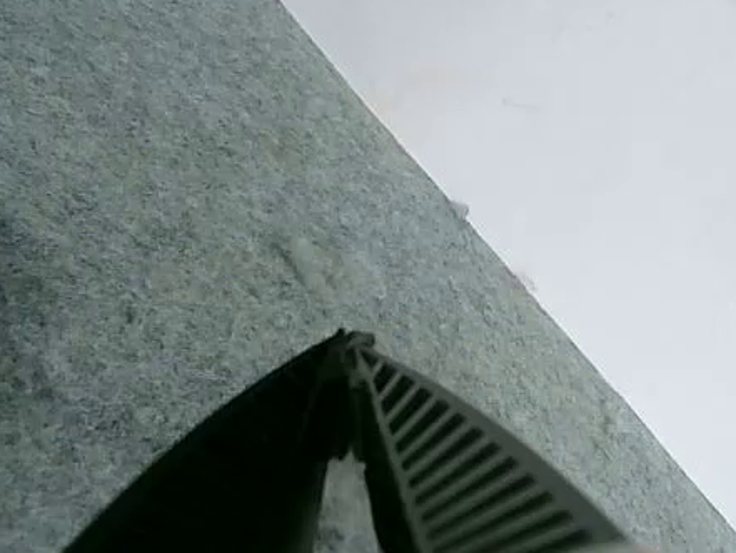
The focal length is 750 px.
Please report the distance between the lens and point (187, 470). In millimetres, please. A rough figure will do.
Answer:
98 mm.
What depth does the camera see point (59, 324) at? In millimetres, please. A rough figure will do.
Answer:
226 mm.
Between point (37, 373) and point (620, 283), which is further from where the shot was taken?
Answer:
Point (620, 283).
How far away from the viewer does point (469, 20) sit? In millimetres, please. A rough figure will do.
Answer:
428 mm.
